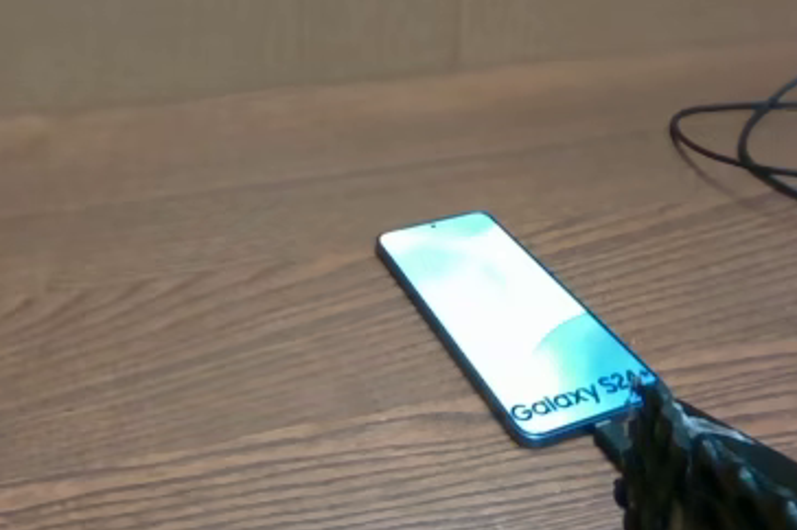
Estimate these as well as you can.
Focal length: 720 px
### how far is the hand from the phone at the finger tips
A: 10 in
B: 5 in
A: 10 in

